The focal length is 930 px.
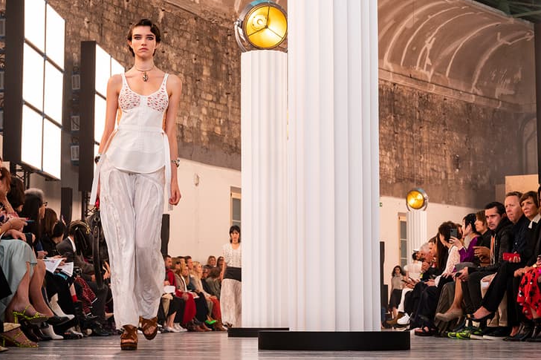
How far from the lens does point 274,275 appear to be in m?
7.62

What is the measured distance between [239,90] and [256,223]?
11671 millimetres

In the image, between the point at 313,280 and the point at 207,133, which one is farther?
the point at 207,133

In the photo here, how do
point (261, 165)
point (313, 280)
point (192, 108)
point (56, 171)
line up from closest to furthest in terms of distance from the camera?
point (313, 280), point (261, 165), point (56, 171), point (192, 108)

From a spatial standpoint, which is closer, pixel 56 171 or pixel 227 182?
pixel 56 171

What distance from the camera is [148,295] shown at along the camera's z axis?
4.64 meters

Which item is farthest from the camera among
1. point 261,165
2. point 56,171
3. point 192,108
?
point 192,108

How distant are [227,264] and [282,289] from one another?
14.2 ft

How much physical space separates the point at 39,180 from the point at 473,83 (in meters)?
16.0

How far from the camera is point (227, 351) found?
4570 millimetres

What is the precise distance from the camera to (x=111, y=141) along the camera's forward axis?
470 centimetres

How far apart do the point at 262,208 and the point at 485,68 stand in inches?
778

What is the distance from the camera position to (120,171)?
462 cm

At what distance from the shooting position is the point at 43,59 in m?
12.0

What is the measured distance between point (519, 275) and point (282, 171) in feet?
6.76

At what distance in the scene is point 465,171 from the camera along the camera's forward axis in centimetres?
2565

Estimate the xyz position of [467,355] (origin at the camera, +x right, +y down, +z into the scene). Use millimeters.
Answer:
(842, 755, 3988)

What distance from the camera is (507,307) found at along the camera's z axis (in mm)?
7405

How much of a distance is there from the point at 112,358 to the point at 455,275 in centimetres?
517

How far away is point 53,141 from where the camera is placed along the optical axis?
40.1 feet

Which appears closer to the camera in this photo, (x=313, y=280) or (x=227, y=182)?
(x=313, y=280)

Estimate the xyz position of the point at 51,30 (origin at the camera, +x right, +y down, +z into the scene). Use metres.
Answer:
(-2.93, -2.00, 12.37)

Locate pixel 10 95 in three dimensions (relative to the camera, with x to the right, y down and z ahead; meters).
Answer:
(-3.11, -1.01, 11.06)
